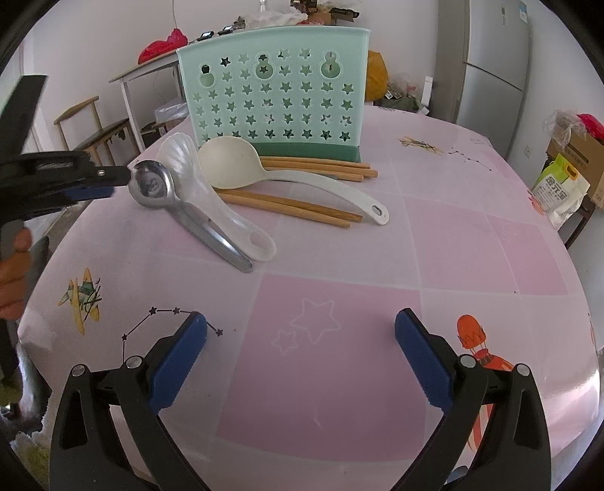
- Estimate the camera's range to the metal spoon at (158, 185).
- 177 millimeters.
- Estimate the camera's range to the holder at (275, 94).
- 173 millimeters.
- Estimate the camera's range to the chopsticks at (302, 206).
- 173 millimeters.
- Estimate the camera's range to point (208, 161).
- 179 millimeters.
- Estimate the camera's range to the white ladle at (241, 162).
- 188 millimeters.
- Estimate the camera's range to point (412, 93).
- 1462 millimeters.
